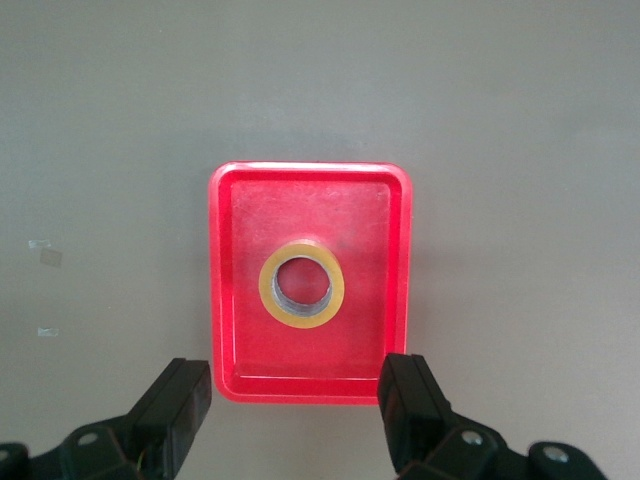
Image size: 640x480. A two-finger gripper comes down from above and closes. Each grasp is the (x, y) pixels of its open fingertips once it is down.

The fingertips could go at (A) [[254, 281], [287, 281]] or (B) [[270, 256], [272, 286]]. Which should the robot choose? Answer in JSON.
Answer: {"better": "A", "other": "too_narrow"}

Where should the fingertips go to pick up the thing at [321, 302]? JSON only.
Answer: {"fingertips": [[256, 267], [286, 275]]}

